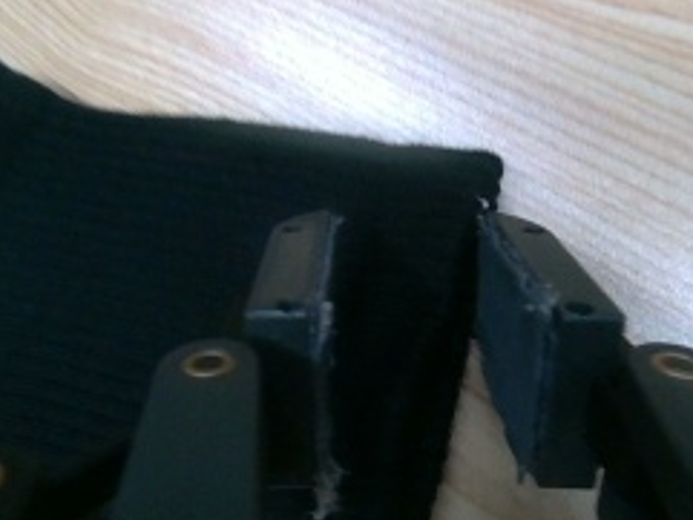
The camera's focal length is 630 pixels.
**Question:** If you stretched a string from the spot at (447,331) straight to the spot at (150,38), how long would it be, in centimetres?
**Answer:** 9.8 cm

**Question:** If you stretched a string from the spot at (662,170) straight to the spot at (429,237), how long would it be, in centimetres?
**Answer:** 5.2 cm

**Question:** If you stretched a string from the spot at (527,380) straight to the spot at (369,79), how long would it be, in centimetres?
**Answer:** 7.6 cm

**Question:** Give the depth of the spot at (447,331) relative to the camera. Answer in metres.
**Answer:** 0.093 m

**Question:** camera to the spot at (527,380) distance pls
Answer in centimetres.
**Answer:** 7.8 cm

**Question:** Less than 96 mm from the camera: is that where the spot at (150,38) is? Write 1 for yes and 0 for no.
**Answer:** 0

